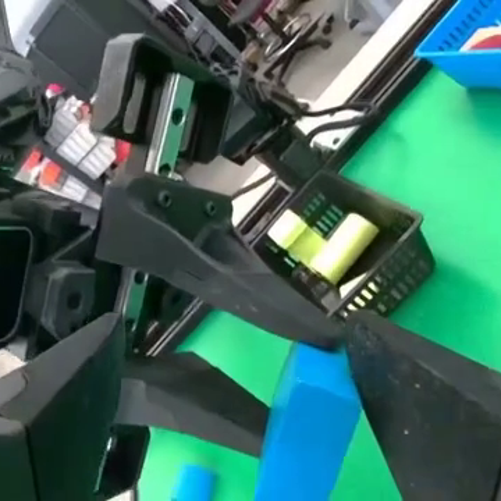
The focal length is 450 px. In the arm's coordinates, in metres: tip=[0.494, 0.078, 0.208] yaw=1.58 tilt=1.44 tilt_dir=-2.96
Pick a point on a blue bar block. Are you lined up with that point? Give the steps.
Blue bar block: pixel (195, 478)
Spot straight below the gripper: (300, 369)
Error right in the image ≈ -0.230 m
Error up in the image ≈ 0.131 m (measured parallel to the ground, though from here the point appears below the landing spot)
Image right, in the arm's axes = (cos(yaw), sin(yaw)) = (cos(1.58), sin(1.58)) = (-0.009, 1.000)
Image up, in the arm's axes = (-sin(yaw), cos(yaw)) = (-1.000, -0.009)
Move = error right * image right + error up * image up = -0.230 * (-0.009, 1.000) + 0.131 * (-1.000, -0.009) = (-0.129, -0.231) m
Target = tip + move = (0.494, 0.078) + (-0.129, -0.231) = (0.365, -0.153) m
Distance to move = sqrt((-0.129)^2 + (-0.231)^2) = 0.265 m
Lined up (within 0.02 m)? 0.265 >= 0.02, so no
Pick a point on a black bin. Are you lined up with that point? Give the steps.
Black bin: pixel (397, 262)
Spot straight below the gripper: (300, 369)
Error right in the image ≈ 0.005 m
Error up in the image ≈ 0.169 m
Image right, in the arm's axes = (cos(yaw), sin(yaw)) = (cos(1.58), sin(1.58)) = (-0.009, 1.000)
Image up, in the arm's axes = (-sin(yaw), cos(yaw)) = (-1.000, -0.009)
Move = error right * image right + error up * image up = 0.005 * (-0.009, 1.000) + 0.169 * (-1.000, -0.009) = (-0.169, 0.003) m
Target = tip + move = (0.494, 0.078) + (-0.169, 0.003) = (0.325, 0.081) m
Distance to move = sqrt((-0.169)^2 + 0.003^2) = 0.169 m
Lined up (within 0.02 m)? 0.169 >= 0.02, so no
